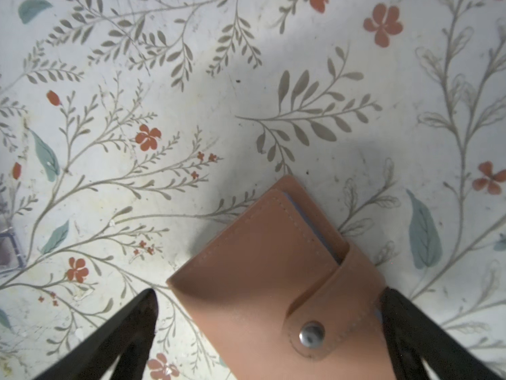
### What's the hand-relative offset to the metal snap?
Right by 1.8 cm, down by 0.7 cm, back by 0.8 cm.

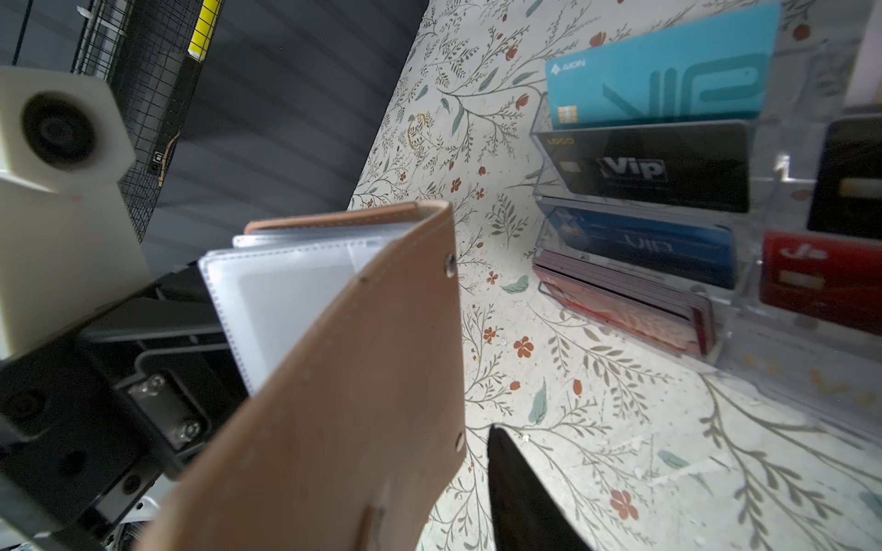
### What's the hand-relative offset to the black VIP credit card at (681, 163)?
Right by 11.2 cm, up by 6.6 cm, forward by 7.4 cm.

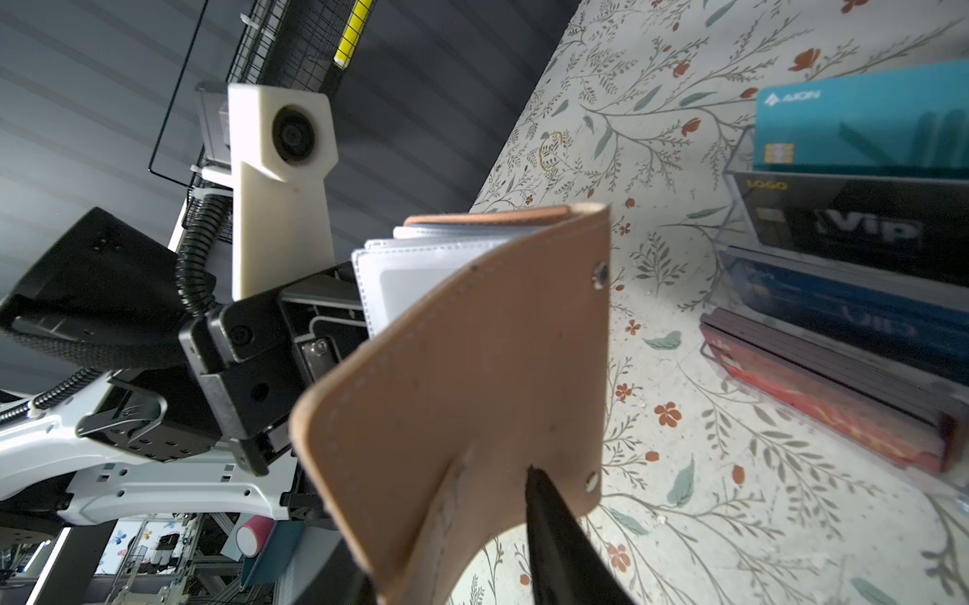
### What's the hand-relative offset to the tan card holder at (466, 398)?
Right by 0.1 cm, up by 3.4 cm, back by 0.4 cm.

